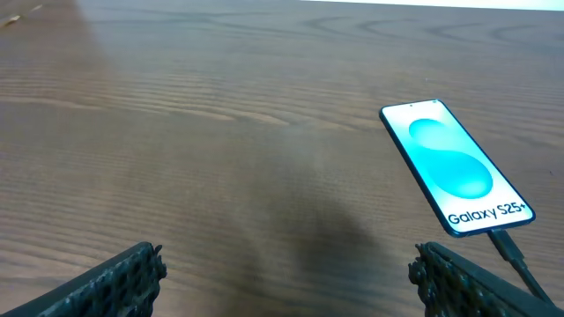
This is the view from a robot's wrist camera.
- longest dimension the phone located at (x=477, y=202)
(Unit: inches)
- 6.1 inches.
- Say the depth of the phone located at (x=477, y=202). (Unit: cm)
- 23.8 centimetres.
